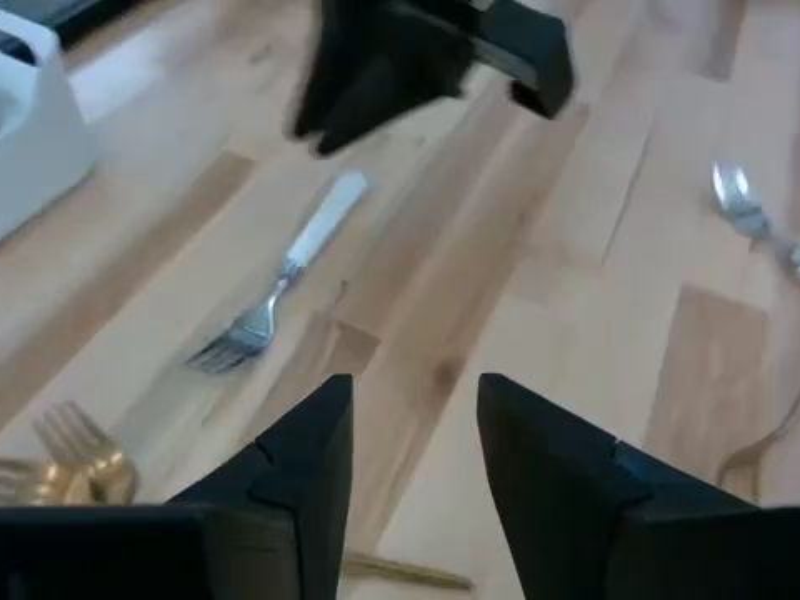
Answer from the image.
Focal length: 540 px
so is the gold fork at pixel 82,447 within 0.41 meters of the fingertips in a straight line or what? Yes.
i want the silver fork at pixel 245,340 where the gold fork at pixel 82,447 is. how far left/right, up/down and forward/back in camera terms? Left 0.068 meters / down 0.047 meters / back 0.034 meters.
